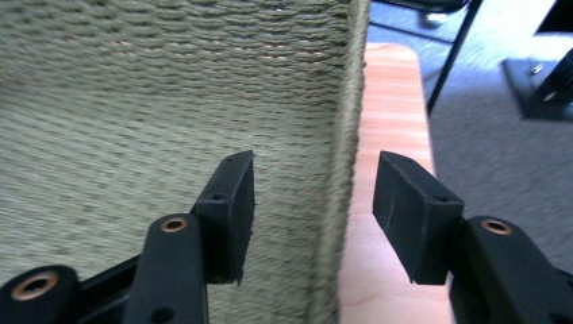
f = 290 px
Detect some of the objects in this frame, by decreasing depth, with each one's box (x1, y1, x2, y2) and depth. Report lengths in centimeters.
1. black metal stand: [501, 59, 573, 122]; 109.4 cm
2. green woven basket: [0, 0, 369, 323]; 27.6 cm

